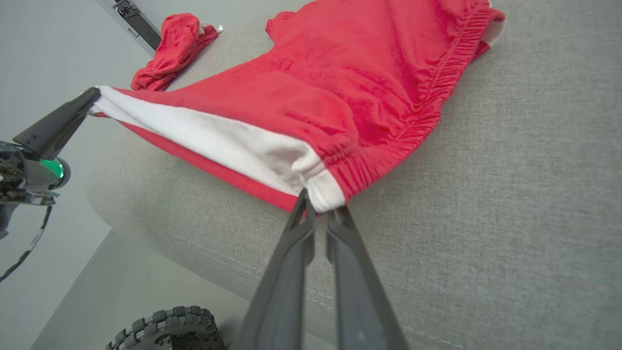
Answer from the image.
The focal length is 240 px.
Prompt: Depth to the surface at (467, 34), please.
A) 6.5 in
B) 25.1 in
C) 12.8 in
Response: A

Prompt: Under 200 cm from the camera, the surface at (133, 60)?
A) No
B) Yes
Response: B

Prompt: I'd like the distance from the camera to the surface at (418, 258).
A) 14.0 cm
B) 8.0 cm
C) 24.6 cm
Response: A

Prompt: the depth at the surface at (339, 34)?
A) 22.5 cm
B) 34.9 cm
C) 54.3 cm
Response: A

